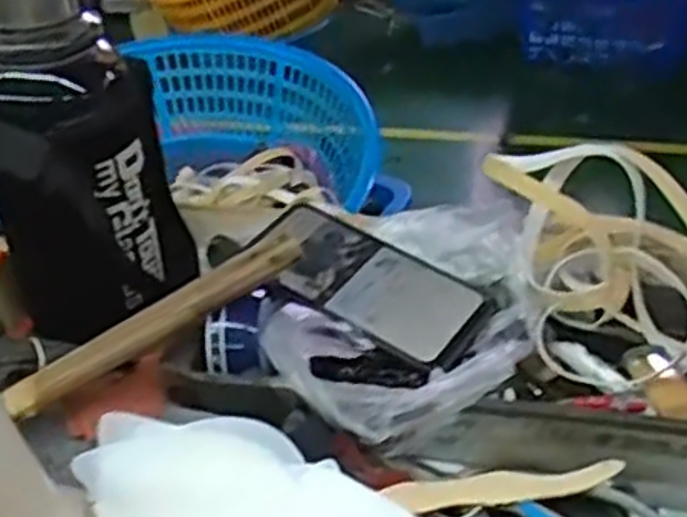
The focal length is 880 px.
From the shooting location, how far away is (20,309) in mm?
641

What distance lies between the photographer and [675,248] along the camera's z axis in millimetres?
535

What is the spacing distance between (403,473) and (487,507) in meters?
0.055

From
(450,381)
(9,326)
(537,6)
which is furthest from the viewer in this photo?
(537,6)

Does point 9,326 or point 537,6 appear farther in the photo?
point 537,6

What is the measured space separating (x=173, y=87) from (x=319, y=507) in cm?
90.5

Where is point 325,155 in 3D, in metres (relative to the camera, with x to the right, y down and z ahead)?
(-0.024, -0.134, 1.155)

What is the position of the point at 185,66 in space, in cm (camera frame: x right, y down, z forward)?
(-21.5, -26.2, 122.2)

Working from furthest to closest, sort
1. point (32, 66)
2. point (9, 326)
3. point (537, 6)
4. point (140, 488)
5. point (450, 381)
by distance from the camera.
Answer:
1. point (537, 6)
2. point (9, 326)
3. point (32, 66)
4. point (140, 488)
5. point (450, 381)

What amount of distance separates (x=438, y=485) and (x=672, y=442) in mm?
129

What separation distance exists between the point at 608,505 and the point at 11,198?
0.400m

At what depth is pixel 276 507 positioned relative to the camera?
0.451 metres

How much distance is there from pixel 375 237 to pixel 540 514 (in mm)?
219

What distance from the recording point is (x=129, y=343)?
1.734 ft

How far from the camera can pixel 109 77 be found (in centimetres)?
55.9

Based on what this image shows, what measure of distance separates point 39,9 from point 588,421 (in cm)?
38.8

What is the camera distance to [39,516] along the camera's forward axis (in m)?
0.369

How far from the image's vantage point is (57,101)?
536 mm

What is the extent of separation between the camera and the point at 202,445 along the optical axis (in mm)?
490

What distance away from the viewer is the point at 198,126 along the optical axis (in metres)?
1.264

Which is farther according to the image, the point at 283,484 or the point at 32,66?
the point at 32,66

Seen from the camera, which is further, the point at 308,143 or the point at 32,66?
the point at 308,143

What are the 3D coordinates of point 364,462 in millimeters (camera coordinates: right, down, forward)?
(12, 118, 507)
